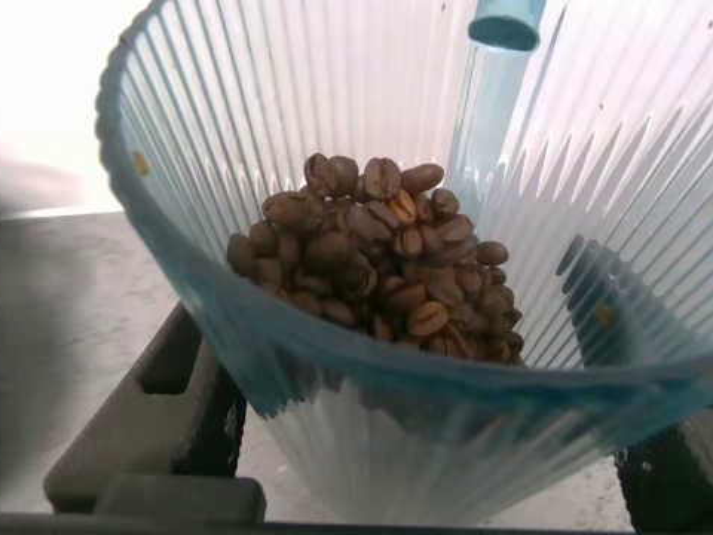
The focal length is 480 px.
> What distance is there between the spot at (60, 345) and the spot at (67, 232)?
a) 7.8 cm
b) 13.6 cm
a)
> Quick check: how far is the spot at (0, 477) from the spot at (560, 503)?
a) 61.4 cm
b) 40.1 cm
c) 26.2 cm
c)
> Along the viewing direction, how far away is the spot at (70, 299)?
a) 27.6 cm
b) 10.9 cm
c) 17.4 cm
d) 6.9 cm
a)
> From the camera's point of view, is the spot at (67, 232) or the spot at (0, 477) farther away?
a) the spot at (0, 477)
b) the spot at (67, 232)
b)
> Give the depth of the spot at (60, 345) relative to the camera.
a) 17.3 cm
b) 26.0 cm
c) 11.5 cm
b)
